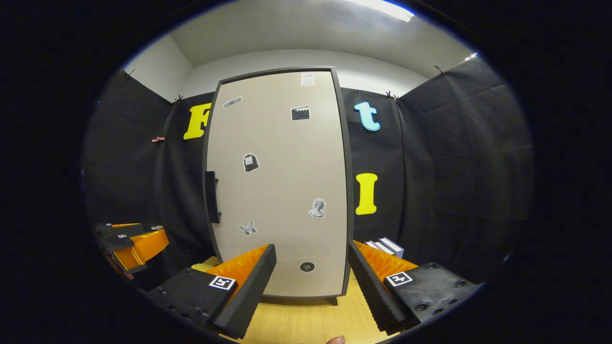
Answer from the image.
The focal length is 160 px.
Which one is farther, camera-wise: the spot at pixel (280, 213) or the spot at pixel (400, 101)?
the spot at pixel (400, 101)
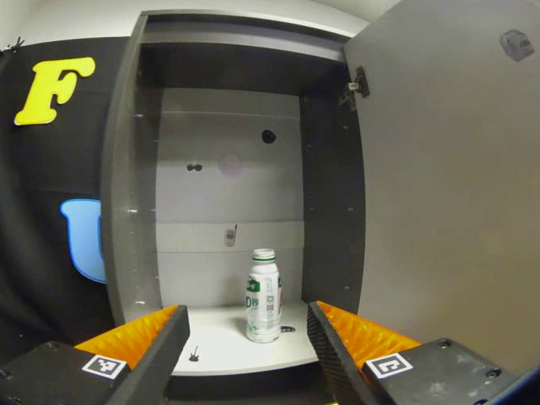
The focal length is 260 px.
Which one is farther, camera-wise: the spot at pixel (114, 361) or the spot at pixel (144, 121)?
the spot at pixel (144, 121)
